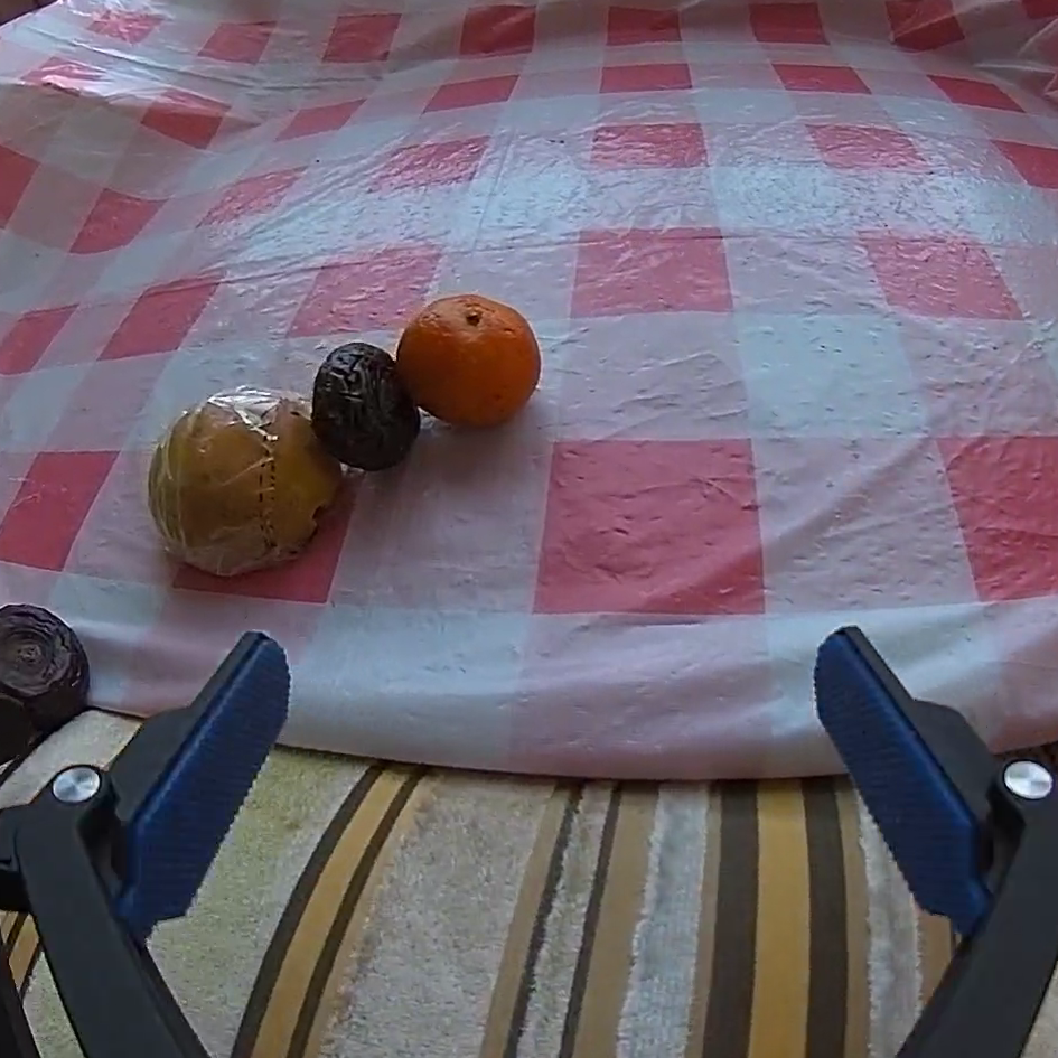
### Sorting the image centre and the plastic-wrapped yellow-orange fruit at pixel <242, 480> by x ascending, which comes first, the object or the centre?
the object

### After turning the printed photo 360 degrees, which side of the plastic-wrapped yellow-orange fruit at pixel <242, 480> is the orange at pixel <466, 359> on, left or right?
right

